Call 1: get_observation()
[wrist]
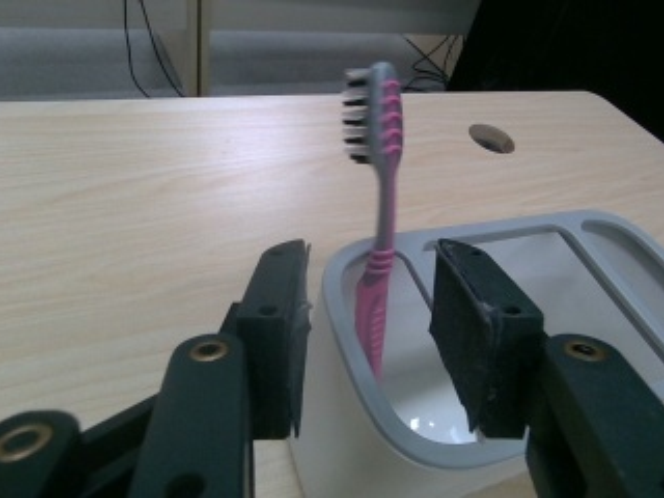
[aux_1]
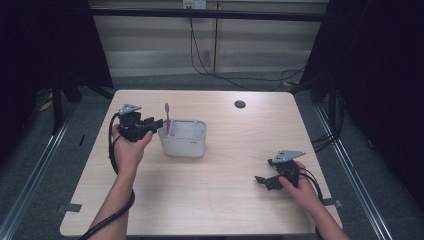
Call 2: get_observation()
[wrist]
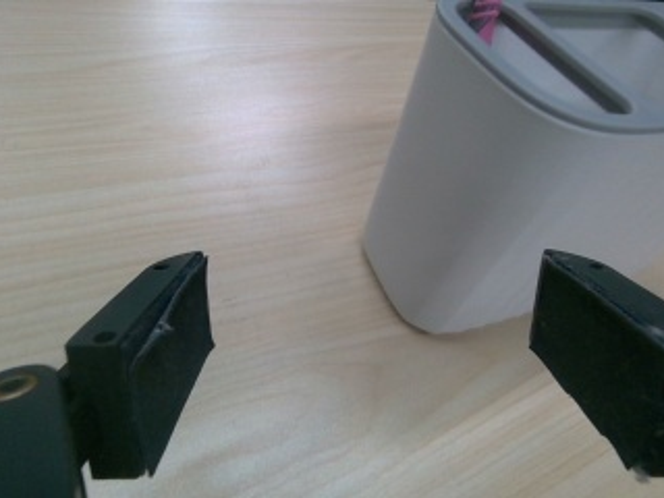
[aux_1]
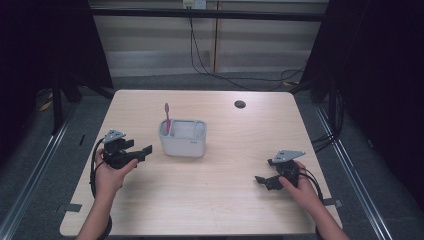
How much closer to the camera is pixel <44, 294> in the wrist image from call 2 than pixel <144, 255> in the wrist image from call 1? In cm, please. 9.6
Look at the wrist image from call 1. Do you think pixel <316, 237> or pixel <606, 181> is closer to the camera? pixel <316, 237>
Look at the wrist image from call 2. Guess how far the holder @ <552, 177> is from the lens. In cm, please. 12.3
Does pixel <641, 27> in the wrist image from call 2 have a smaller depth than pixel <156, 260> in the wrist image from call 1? Yes.
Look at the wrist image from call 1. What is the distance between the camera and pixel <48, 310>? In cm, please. 23.1
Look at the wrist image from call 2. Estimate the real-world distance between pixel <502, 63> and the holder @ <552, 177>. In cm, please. 3.3
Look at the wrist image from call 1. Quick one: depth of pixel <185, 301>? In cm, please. 25.1
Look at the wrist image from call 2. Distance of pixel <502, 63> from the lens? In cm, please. 11.9
